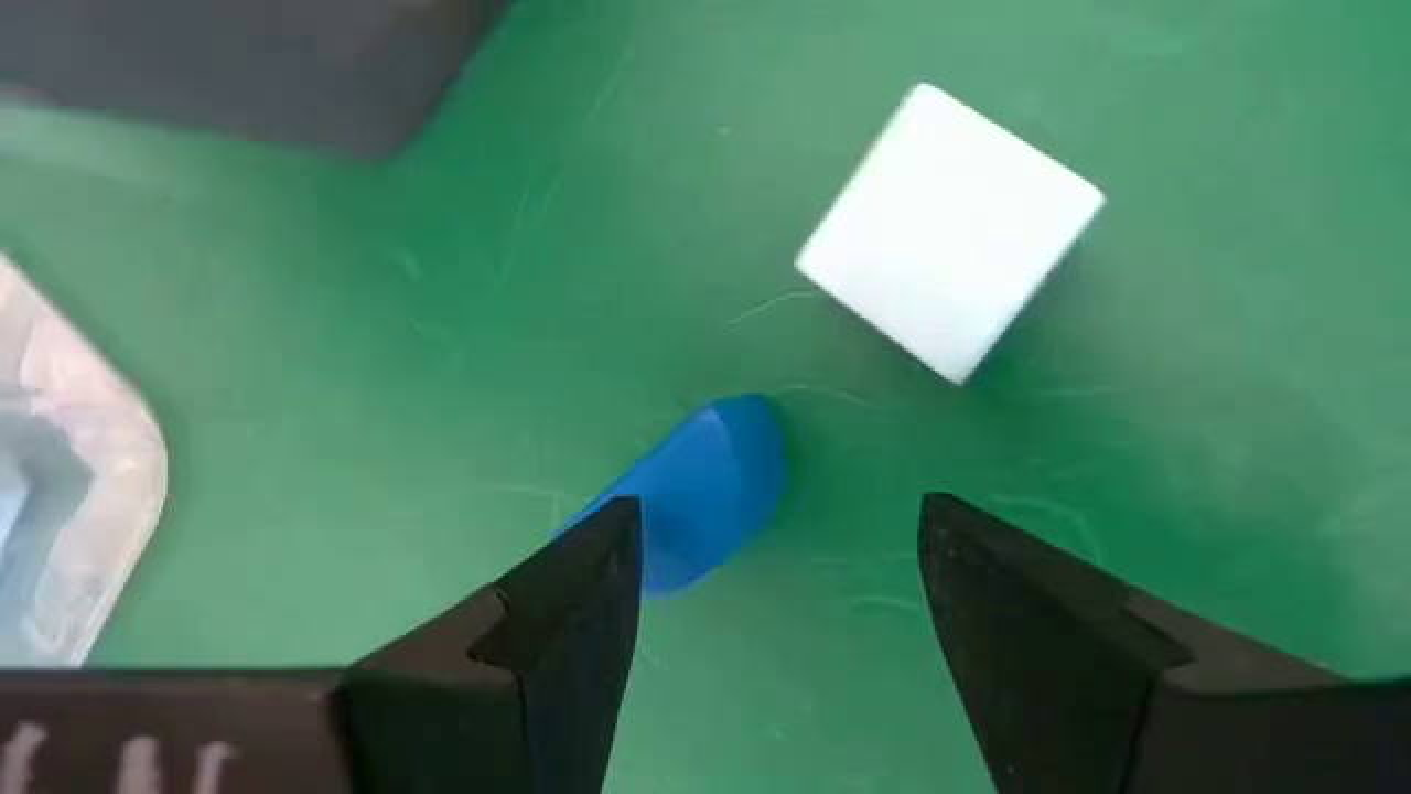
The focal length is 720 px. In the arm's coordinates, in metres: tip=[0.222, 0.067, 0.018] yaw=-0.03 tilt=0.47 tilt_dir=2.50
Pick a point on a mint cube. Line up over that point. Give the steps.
Mint cube: at (949, 228)
Going straight down, the gripper lands at: (820, 487)
Error right in the image ≈ 0.024 m
Error up in the image ≈ 0.043 m
Image right, in the arm's axes = (cos(yaw), sin(yaw)) = (cos(-0.03), sin(-0.03)) = (1.000, -0.030)
Image up, in the arm's axes = (-sin(yaw), cos(yaw)) = (0.030, 1.000)
Move = error right × image right + error up × image up = 0.024 × (1.000, -0.030) + 0.043 × (0.030, 1.000) = (0.025, 0.042) m
Goal = tip + move = (0.222, 0.067) + (0.025, 0.042) = (0.247, 0.109) m
Length of the move = √(0.025² + 0.042²) = 0.049 m
Lined up to begin with (within 0.02 m)? 0.049 ≥ 0.02, so no
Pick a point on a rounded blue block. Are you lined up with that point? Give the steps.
Rounded blue block: at (693, 490)
Going straight down, the gripper lands at: (820, 487)
Error right in the image ≈ -0.017 m
Error up in the image ≈ 0.001 m
Image right, in the arm's axes = (cos(yaw), sin(yaw)) = (cos(-0.03), sin(-0.03)) = (1.000, -0.030)
Image up, in the arm's axes = (-sin(yaw), cos(yaw)) = (0.030, 1.000)
Move = error right × image right + error up × image up = -0.017 × (1.000, -0.030) + 0.001 × (0.030, 1.000) = (-0.017, 0.002) m
Goal = tip + move = (0.222, 0.067) + (-0.017, 0.002) = (0.205, 0.069) m
Length of the move = √((-0.017)² + 0.002²) = 0.017 m
Lined up (within 0.02 m)? 0.017 < 0.02, so yes
